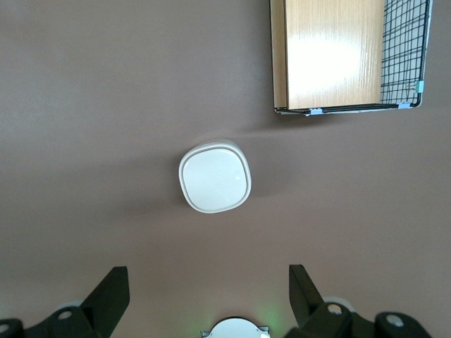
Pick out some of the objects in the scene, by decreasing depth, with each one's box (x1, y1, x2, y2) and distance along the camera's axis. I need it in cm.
white plastic container: [179, 139, 252, 213], 51.8 cm
light wooden box: [270, 0, 432, 115], 46.5 cm
black wire basket: [276, 0, 433, 115], 40.5 cm

